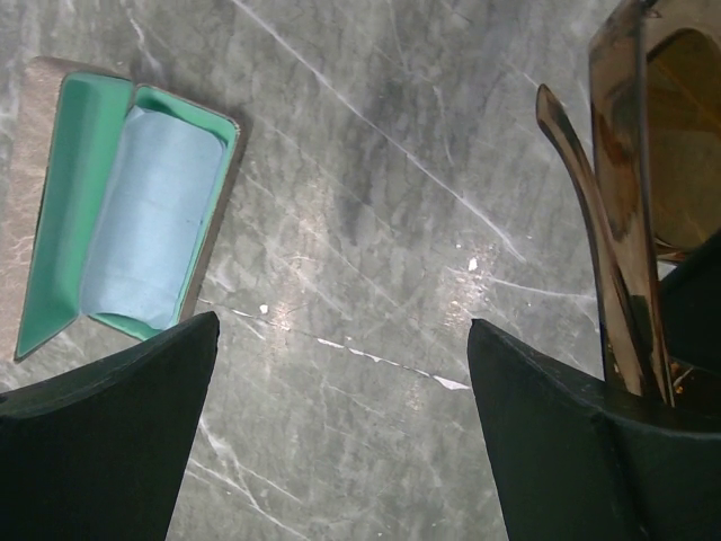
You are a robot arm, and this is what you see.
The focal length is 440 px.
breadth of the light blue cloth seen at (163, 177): 6cm
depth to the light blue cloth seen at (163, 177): 27cm
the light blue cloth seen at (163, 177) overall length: 14cm
